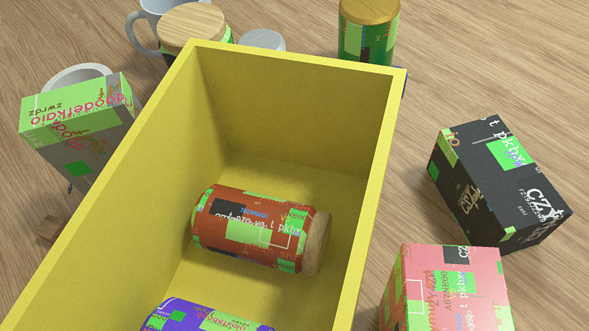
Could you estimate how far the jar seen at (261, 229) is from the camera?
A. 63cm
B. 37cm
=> B. 37cm
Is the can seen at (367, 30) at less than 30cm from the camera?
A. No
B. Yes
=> A. No
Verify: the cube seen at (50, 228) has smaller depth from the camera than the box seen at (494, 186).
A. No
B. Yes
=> A. No
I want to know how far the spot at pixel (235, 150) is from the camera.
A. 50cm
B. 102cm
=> A. 50cm
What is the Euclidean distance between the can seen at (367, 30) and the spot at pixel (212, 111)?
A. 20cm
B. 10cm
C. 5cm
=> A. 20cm
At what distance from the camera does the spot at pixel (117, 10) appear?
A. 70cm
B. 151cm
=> A. 70cm
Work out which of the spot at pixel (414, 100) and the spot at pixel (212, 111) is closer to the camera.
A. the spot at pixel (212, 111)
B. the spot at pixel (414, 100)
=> A. the spot at pixel (212, 111)
